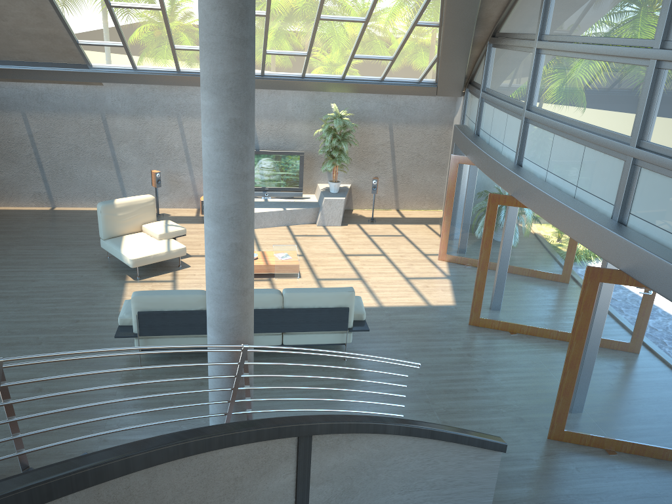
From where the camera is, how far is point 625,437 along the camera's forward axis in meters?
5.95

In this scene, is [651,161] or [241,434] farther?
[651,161]

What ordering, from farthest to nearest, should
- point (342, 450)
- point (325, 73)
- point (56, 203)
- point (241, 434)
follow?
point (56, 203), point (325, 73), point (342, 450), point (241, 434)

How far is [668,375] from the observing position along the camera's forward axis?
18.5ft

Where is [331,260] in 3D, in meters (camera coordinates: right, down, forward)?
(-0.08, 0.16, 10.46)

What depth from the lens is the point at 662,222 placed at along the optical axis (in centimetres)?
523

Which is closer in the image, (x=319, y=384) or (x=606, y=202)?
(x=606, y=202)

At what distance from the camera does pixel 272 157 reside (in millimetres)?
12330

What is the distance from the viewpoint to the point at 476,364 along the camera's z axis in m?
7.45

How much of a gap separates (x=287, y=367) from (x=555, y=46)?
5.06m

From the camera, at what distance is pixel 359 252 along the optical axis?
10.9 metres

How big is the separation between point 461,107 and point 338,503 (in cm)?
1002

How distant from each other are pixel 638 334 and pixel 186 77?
864 centimetres

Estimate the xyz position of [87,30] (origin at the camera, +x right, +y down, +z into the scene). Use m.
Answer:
(-3.90, -3.48, 9.14)

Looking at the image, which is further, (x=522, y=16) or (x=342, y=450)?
(x=522, y=16)

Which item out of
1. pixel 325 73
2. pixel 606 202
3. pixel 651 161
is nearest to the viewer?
pixel 651 161

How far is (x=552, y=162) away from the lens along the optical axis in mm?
7133

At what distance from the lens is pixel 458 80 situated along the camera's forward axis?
1119 centimetres

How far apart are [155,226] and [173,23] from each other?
129 inches

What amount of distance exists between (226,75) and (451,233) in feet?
23.8

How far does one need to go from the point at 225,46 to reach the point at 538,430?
16.4 feet

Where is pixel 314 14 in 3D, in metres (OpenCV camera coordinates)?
(-0.32, -3.60, 8.82)

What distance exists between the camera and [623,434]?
5.94 m
